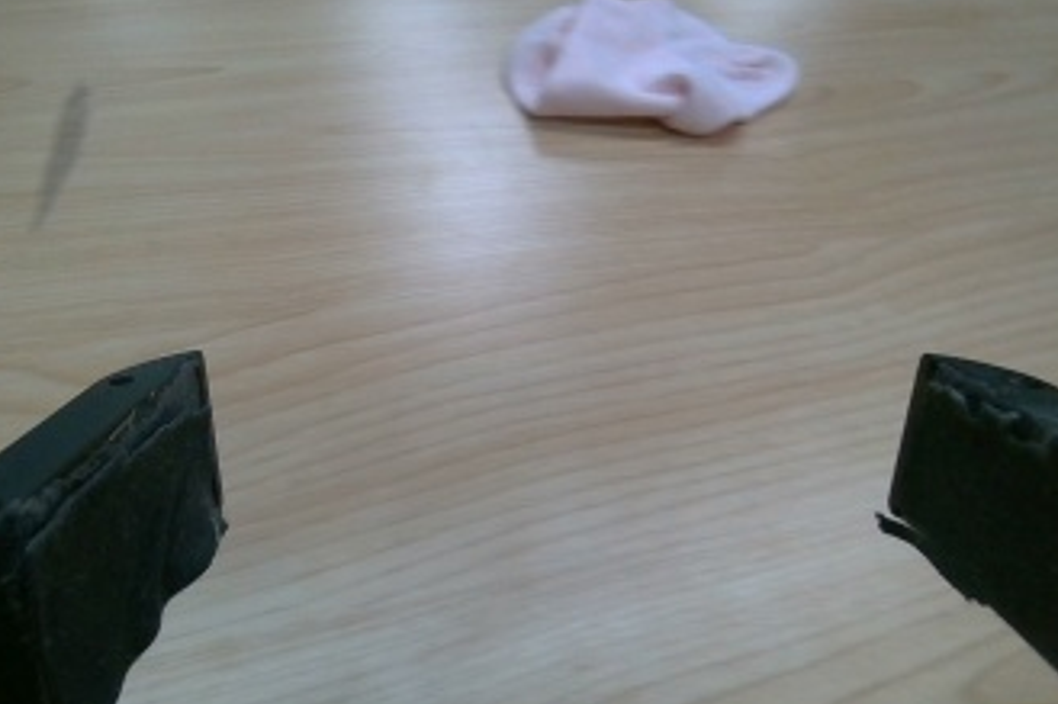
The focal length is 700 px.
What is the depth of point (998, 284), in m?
0.219
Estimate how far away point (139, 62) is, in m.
0.277
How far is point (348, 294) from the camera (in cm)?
19.8
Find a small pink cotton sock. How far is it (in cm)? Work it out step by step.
Location: (615, 56)
Edges: (515, 45), (796, 81)
Size in the image = √((796 - 515)² + (81 - 45)²) = 283 px
True size ≈ 11.8 cm
Distance = focal length · true size / size in the image = 700 · 11.8 / 283 = 29.2 cm
